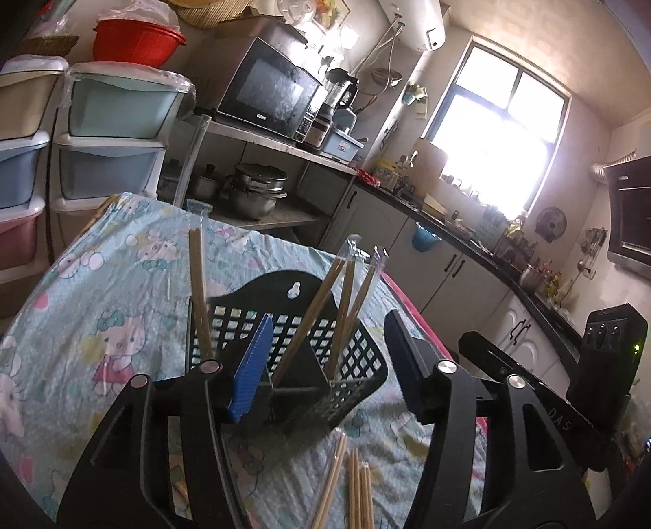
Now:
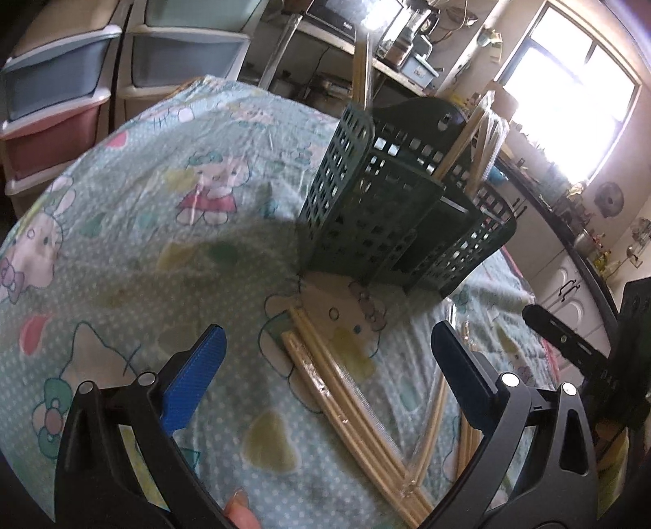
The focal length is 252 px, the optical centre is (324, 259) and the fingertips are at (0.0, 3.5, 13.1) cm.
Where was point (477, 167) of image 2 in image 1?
[344, 318]
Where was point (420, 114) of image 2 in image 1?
[269, 287]
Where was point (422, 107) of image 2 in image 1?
[272, 280]
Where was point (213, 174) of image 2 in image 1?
[116, 341]
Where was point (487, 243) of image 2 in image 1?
[357, 392]
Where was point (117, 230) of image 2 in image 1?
[56, 399]
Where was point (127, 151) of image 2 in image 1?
[51, 312]
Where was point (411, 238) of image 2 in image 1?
[266, 411]
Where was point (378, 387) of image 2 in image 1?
[256, 516]
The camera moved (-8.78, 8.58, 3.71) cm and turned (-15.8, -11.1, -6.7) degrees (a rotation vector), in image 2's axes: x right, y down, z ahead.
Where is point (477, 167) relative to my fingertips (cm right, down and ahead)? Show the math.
Match in image 1: (344, 318)
Lens distortion: too large to triangulate
Depth by eye ≈ 20.3 cm
Right of the camera ≈ 15.1 cm
Down from the camera ≈ -9.2 cm
Offset = (right, down, depth) - fingertips = (15.1, -9.2, 20.3) - (0.0, 3.5, 13.1) = (15.1, -12.7, 7.2) cm
Between the fingers? no
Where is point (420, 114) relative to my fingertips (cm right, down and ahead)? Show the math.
Match in image 1: (269, 287)
Lens distortion: too large to triangulate
Depth by eye ≈ 17.1 cm
Right of the camera ≈ 7.8 cm
Down from the camera ≈ -12.0 cm
Offset = (right, down, depth) - fingertips = (7.8, -12.0, 17.1) - (0.0, 3.5, 13.1) = (7.8, -15.5, 4.0) cm
Between the fingers? no
